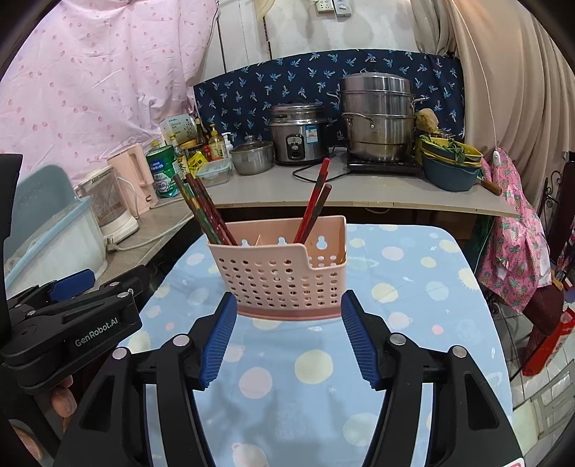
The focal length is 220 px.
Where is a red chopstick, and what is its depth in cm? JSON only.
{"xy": [322, 177], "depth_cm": 27.0}
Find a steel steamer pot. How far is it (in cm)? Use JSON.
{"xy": [378, 114], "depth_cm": 60.4}
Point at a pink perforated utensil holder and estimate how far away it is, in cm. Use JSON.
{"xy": [276, 279], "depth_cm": 30.2}
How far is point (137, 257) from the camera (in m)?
0.448
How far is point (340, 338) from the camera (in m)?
0.302
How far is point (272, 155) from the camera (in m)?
0.892
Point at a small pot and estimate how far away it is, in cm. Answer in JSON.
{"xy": [252, 158], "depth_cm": 85.1}
